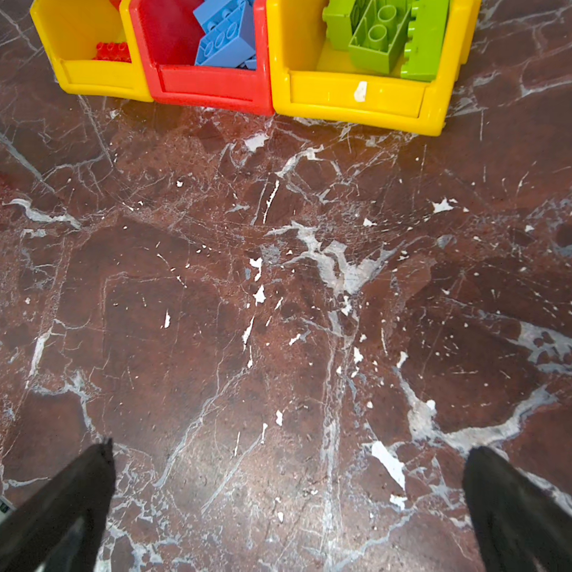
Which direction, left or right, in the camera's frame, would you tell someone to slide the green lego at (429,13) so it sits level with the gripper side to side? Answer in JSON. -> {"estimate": "left"}
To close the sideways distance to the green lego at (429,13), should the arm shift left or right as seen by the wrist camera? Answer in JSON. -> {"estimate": "right"}
